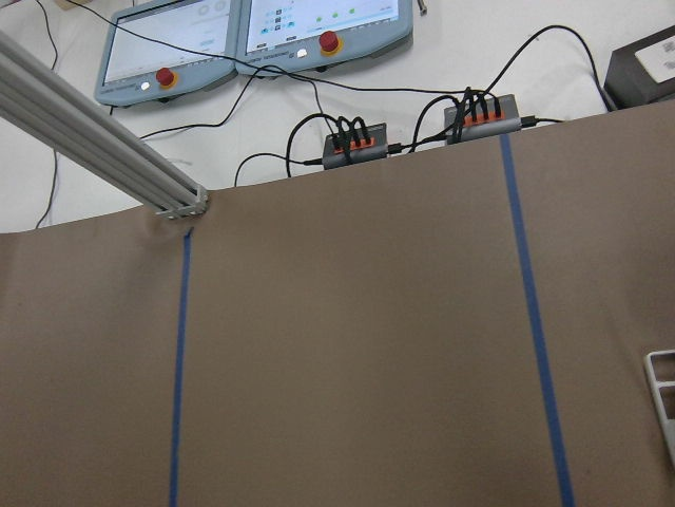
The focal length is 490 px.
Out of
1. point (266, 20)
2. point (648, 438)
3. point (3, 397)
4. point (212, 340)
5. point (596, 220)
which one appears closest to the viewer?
point (648, 438)

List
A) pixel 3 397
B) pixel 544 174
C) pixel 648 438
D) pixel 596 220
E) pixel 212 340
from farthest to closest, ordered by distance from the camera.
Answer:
pixel 3 397 → pixel 212 340 → pixel 544 174 → pixel 596 220 → pixel 648 438

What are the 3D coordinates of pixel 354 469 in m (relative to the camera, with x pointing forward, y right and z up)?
(0.475, 0.016, -0.212)

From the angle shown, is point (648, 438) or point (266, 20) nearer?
point (648, 438)

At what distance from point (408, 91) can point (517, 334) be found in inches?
16.34

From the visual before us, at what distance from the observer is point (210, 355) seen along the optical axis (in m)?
0.567

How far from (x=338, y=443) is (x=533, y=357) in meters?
0.207

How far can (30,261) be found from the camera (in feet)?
2.345

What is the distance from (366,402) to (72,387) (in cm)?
38.7

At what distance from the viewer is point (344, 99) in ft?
2.495

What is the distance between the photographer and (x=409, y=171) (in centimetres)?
56.3

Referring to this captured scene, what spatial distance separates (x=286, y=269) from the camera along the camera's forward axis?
57.3cm

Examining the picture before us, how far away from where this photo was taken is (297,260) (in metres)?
0.572

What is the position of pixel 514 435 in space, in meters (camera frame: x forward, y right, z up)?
(0.441, 0.159, -0.166)

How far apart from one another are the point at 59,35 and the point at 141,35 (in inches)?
11.21

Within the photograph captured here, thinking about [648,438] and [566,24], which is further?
[566,24]

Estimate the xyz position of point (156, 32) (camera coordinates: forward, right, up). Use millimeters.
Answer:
(917, -343, 413)

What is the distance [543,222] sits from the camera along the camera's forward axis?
495 mm

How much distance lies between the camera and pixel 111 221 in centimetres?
68.7

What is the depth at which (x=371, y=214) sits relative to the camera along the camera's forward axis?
560 mm

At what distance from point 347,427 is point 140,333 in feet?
0.959

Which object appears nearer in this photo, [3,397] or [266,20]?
[3,397]

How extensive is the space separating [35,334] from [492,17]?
0.792 metres
